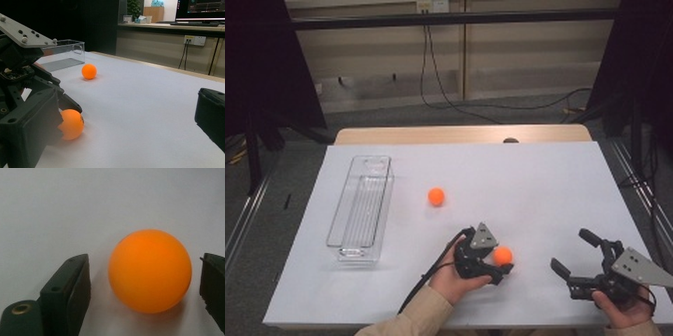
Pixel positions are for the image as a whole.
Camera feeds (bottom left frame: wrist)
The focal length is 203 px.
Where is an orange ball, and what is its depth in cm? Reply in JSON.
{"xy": [150, 271], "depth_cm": 8.4}
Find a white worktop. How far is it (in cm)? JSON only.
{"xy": [21, 200], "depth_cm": 14.7}
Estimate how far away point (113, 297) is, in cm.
11.3
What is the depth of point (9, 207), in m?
0.142
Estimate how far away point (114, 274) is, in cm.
9.1
